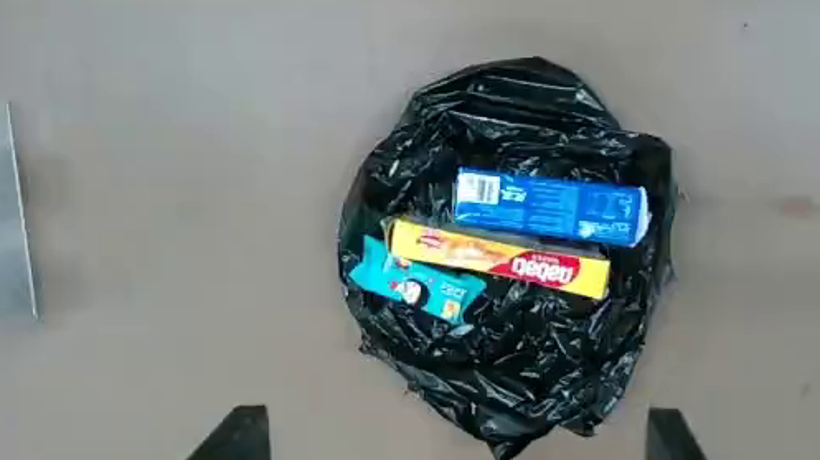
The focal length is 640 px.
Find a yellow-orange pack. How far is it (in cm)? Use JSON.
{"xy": [497, 258], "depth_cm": 58.0}
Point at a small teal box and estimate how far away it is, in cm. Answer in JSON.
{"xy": [416, 281], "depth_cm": 65.0}
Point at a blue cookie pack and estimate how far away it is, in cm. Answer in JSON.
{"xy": [550, 208], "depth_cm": 60.8}
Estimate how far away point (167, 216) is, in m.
0.674
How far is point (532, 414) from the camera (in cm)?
63.8
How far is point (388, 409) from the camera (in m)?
0.706
